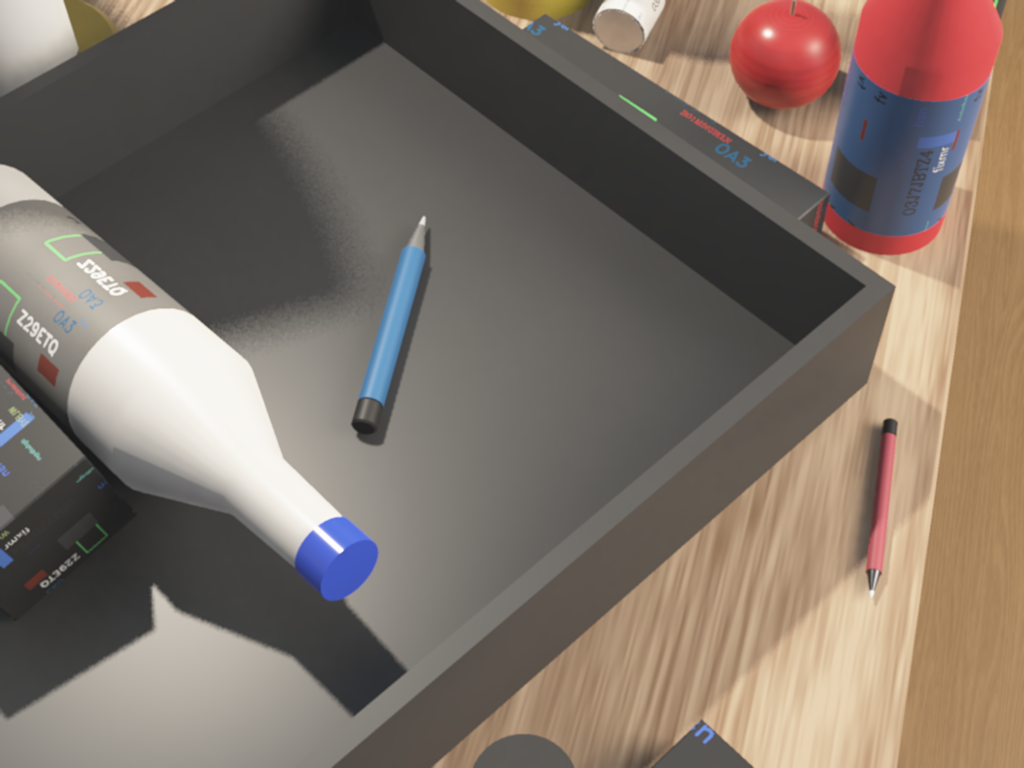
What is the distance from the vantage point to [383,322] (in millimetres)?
749

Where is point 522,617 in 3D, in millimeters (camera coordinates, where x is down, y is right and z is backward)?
(94, 4, -593)

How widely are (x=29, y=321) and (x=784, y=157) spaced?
420 mm

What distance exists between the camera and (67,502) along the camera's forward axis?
0.638 m

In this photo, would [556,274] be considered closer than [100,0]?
Yes

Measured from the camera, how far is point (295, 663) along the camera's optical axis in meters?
0.650

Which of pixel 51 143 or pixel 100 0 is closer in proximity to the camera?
pixel 51 143

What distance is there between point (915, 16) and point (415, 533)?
33.2 cm

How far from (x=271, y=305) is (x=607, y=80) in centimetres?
22.5

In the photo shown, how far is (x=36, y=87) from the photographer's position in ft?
2.520

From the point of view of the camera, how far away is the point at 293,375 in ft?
2.442

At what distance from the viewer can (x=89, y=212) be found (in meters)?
0.813

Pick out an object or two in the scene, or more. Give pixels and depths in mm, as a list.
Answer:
- marker [390, 335]: 742 mm

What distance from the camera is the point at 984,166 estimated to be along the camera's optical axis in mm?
1714

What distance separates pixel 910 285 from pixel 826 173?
0.075m

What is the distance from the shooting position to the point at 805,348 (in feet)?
2.161

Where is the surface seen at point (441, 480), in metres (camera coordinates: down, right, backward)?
(0.046, -0.034, -0.706)

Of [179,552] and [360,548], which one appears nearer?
[360,548]
